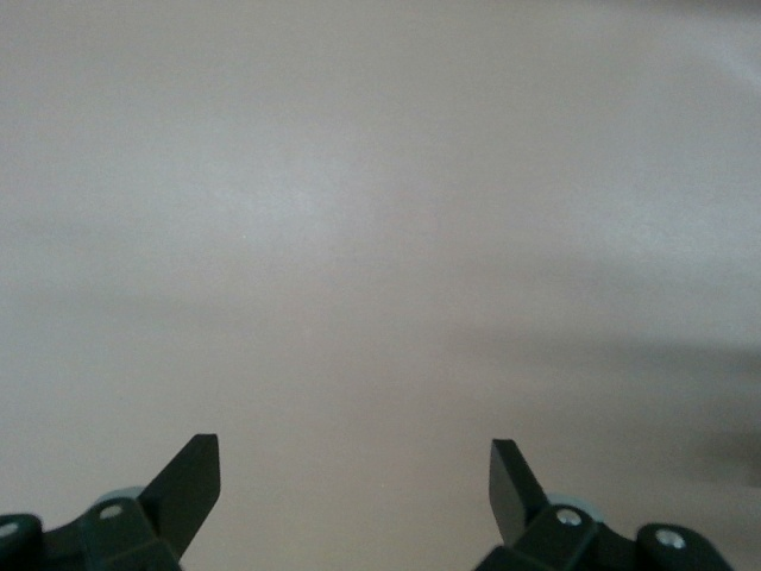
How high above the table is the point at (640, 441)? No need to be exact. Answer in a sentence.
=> Its height is 0 inches.
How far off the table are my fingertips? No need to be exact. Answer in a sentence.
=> The tips are 15 inches up.
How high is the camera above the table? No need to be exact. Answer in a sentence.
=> It's 21 inches up.
